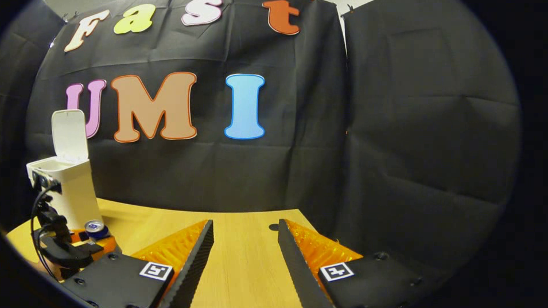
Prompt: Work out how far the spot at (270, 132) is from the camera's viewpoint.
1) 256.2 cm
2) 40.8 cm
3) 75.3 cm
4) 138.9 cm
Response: 3) 75.3 cm

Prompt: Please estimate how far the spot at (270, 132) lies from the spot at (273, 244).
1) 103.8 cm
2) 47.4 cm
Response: 2) 47.4 cm

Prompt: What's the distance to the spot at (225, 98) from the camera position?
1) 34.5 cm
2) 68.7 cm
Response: 2) 68.7 cm

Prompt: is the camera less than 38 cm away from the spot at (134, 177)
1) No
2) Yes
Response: 1) No

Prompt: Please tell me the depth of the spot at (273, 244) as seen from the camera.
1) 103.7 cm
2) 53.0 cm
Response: 2) 53.0 cm

